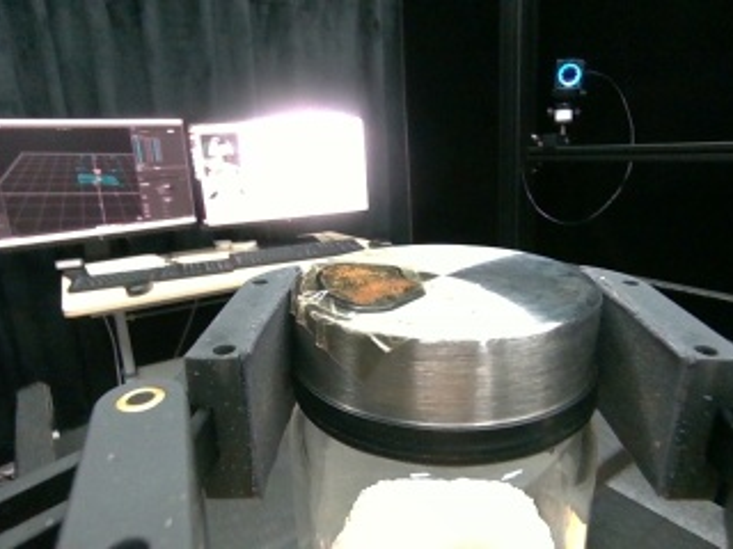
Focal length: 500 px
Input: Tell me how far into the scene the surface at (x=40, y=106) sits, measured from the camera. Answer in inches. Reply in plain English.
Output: The depth of the surface at (x=40, y=106) is 61.2 in.
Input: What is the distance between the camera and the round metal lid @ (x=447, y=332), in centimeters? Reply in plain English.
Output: Relative to the camera, the round metal lid @ (x=447, y=332) sits at a depth of 7.2 cm.
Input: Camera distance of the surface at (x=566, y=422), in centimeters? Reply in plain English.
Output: The surface at (x=566, y=422) sits 7.8 cm from the camera.
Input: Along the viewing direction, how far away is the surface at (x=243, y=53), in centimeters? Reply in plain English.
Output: The surface at (x=243, y=53) appears at a camera distance of 174.1 cm.
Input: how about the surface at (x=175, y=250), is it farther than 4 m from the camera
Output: no
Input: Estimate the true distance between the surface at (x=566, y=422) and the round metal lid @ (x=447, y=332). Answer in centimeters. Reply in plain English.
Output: The round metal lid @ (x=447, y=332) lies at a distance from the surface at (x=566, y=422) of about 2.6 cm.
